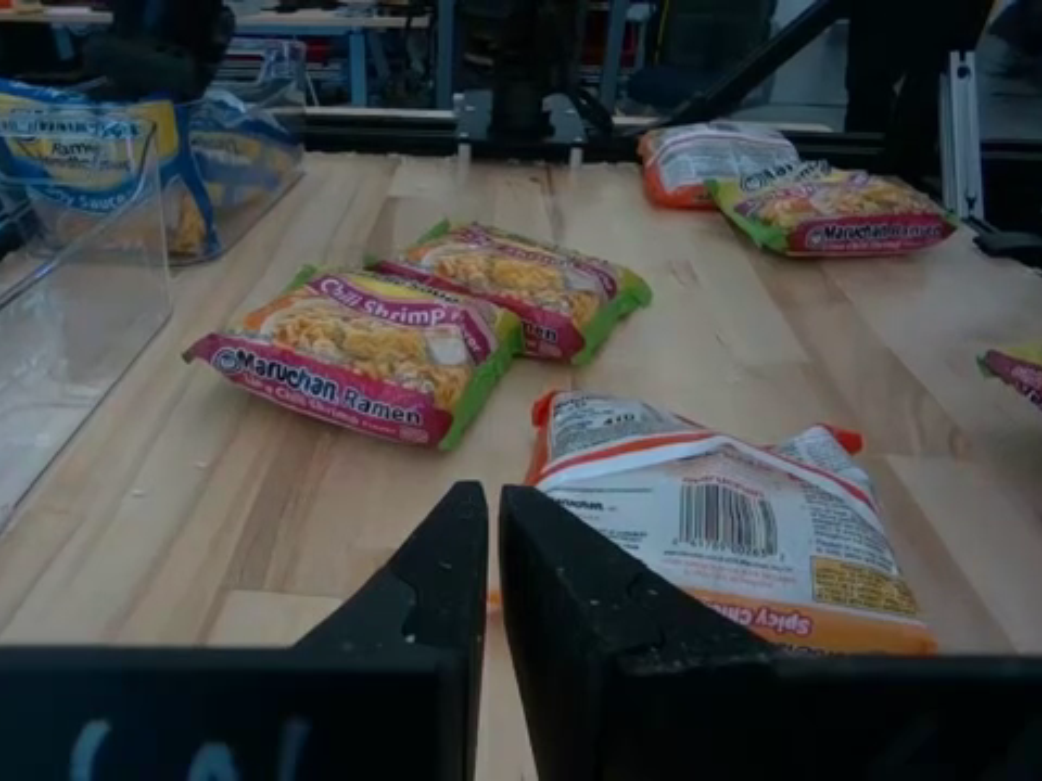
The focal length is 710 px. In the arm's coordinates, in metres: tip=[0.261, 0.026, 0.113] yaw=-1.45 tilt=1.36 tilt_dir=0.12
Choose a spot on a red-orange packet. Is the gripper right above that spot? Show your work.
Red-orange packet: pixel (728, 521)
Spot straight below the gripper: below the image
Error right in the image ~ 0.084 m
Error up in the image ~ 0.089 m
Image right, in the arm's axes = (cos(yaw), sin(yaw)) = (cos(-1.45), sin(-1.45)) = (0.121, -0.993)
Image up, in the arm's axes = (-sin(yaw), cos(yaw)) = (0.993, 0.121)
Move = error right * image right + error up * image up = 0.084 * (0.121, -0.993) + 0.089 * (0.993, 0.121) = (0.099, -0.073) m
Goal = tip + move = (0.261, 0.026) + (0.099, -0.073) = (0.360, -0.047) m
Distance to move = sqrt(0.099**2 + (-0.073)**2) = 0.123 m
Lined up (within 0.02 m)? 0.123 >= 0.02, so no
